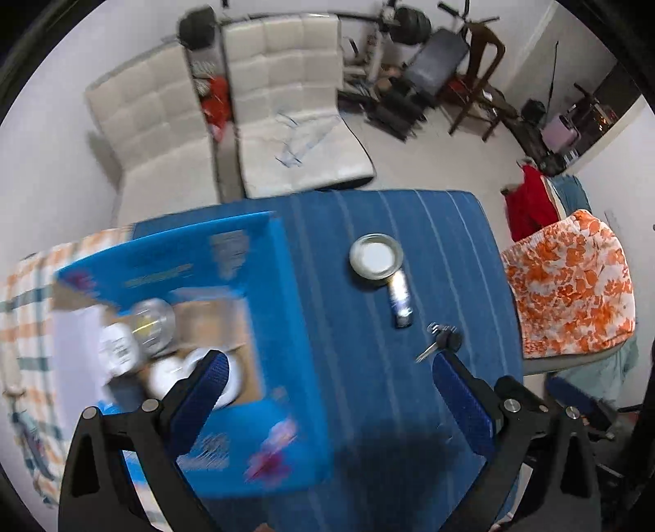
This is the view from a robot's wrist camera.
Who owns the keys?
I can't tell who owns the keys from the photo.
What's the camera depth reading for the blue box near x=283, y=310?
~0.21 m.
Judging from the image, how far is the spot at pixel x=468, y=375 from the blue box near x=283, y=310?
~0.16 m.
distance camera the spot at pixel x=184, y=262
~0.24 m.
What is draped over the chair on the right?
An orange and white floral cloth
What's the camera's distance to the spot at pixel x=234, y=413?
~0.24 m.
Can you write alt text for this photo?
A robot gripper's view of a table holding an open box, a round tin and keys, with chairs around the room.
